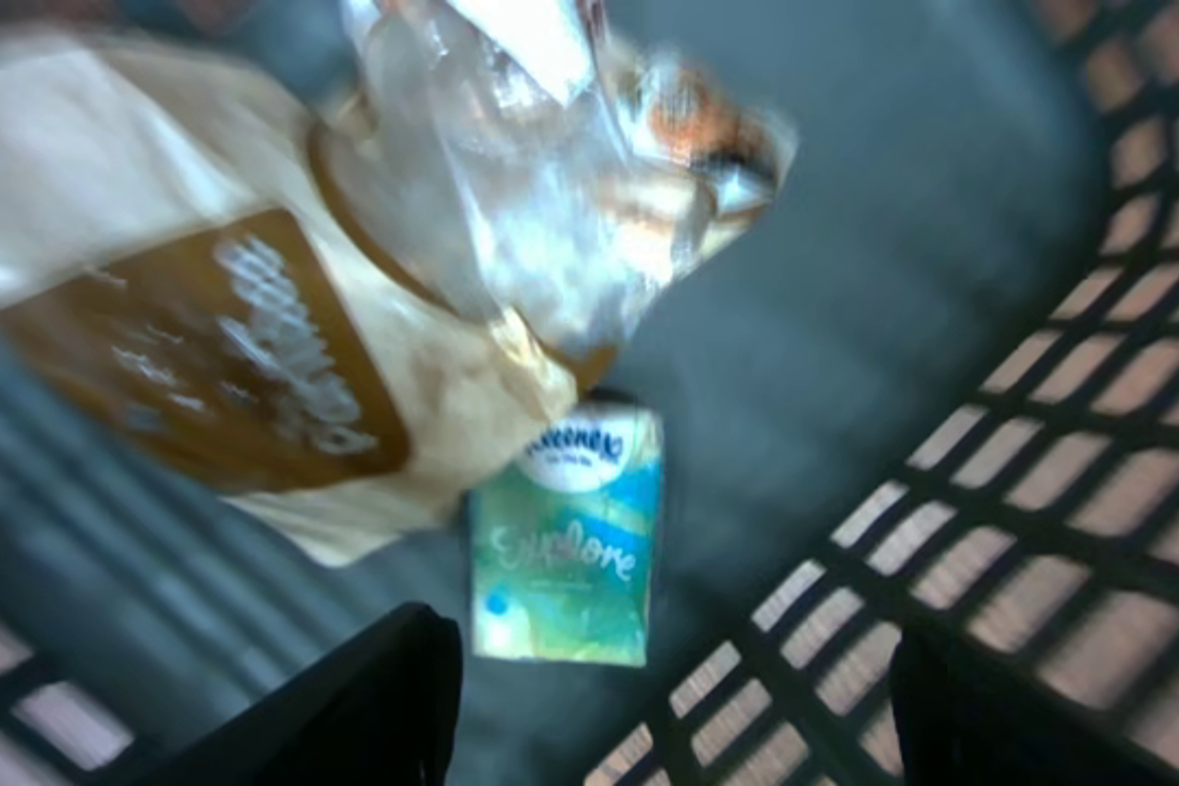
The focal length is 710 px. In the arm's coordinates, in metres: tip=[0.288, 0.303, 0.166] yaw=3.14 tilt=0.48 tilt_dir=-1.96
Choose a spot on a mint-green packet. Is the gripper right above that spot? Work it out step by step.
Mint-green packet: at (564, 514)
Going straight down, the gripper lands at: (592, 501)
Error right in the picture ~ -0.008 m
Error up in the picture ~ -0.003 m
Picture right, in the arm's axes = (cos(yaw), sin(yaw)) = (cos(3.14), sin(3.14)) = (-1.000, 0.002)
Picture up, in the arm's axes = (-sin(yaw), cos(yaw)) = (-0.002, -1.000)
Move = error right * picture right + error up * picture up = -0.008 * (-1.000, 0.002) + (-0.003) * (-0.002, -1.000) = (0.008, 0.003) m
Goal = tip + move = (0.288, 0.303) + (0.008, 0.003) = (0.296, 0.306) m
Length of the move = sqrt(0.008**2 + 0.003**2) = 0.009 m
Lined up (within 0.02 m)? 0.009 < 0.02, so yes
